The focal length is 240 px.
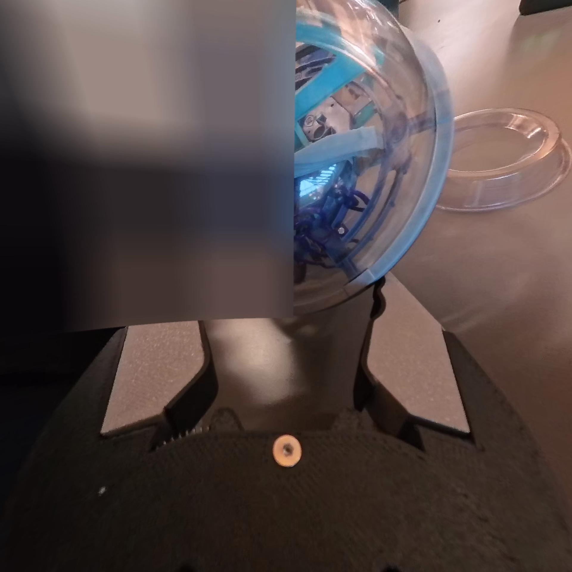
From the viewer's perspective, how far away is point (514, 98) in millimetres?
227

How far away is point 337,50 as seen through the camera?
90 millimetres

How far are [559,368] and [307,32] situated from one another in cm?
18.9

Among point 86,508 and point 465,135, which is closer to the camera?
point 86,508

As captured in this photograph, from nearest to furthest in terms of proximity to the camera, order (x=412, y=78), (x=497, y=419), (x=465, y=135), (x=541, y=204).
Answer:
(x=497, y=419), (x=412, y=78), (x=541, y=204), (x=465, y=135)

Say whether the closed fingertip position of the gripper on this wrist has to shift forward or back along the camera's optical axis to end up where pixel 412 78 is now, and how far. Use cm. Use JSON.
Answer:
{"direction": "back", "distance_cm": 6.0}

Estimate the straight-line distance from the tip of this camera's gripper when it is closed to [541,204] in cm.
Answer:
18.2

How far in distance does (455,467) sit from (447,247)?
0.16 meters

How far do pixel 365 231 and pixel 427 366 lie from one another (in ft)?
0.18

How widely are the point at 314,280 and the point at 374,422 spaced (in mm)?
59

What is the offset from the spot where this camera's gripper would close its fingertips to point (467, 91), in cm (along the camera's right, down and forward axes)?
(19.4, -19.3, 10.3)

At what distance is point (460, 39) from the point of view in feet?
1.03

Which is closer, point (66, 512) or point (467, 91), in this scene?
point (66, 512)

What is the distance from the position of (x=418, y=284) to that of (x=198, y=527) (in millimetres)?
172

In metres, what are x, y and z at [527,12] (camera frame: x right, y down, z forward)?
(0.288, -0.326, 0.286)

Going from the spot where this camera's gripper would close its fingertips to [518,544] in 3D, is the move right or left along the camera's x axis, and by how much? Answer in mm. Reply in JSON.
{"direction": "right", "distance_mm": 40}

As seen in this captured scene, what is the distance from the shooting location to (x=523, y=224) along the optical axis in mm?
163

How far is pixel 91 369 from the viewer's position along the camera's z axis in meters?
0.07

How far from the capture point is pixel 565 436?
0.11 m

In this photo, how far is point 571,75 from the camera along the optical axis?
21.6 centimetres

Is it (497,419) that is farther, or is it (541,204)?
(541,204)

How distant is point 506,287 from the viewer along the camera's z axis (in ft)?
0.48

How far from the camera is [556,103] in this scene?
0.21 metres

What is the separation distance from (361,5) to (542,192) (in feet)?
0.58

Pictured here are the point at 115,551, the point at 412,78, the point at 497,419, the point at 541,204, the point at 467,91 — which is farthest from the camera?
the point at 467,91

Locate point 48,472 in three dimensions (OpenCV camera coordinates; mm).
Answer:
(-49, 38, 49)

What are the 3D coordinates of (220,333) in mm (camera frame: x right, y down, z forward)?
(-57, 41, 206)
